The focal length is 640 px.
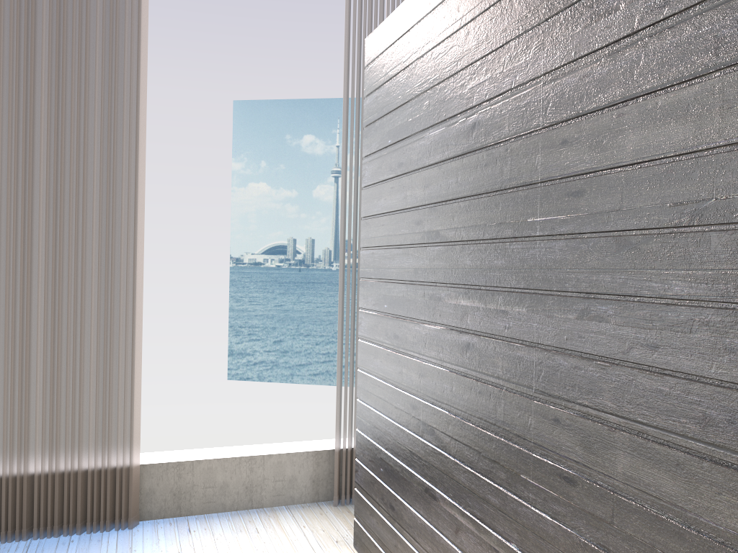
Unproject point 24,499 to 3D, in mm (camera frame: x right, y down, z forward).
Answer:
(-1445, 936, 2683)

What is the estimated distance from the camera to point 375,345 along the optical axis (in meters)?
2.50

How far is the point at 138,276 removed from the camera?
283 cm

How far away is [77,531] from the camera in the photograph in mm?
2756

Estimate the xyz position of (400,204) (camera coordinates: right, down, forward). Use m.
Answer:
(0.11, -0.26, 2.29)

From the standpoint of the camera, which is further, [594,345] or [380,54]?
[380,54]

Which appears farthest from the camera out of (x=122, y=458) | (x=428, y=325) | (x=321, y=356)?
(x=321, y=356)

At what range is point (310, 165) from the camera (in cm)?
3281

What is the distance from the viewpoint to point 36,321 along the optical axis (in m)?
2.71

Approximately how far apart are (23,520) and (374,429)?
5.07ft

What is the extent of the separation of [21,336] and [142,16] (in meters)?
1.47

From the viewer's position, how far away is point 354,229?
10.4 ft

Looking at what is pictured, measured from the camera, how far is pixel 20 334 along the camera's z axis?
105 inches

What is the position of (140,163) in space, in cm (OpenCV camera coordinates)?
(-101, -50, 283)

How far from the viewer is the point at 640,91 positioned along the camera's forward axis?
1203mm

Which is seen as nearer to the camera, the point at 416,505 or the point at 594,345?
the point at 594,345

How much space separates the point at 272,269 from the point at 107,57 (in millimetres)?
30694

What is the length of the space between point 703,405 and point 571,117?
0.66 metres

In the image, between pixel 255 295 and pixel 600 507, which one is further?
pixel 255 295

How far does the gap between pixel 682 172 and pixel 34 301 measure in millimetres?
2540

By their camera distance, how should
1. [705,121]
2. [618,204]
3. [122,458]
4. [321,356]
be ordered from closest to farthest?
[705,121] < [618,204] < [122,458] < [321,356]

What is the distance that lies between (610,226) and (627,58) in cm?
32

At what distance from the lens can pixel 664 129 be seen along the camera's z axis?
115 centimetres
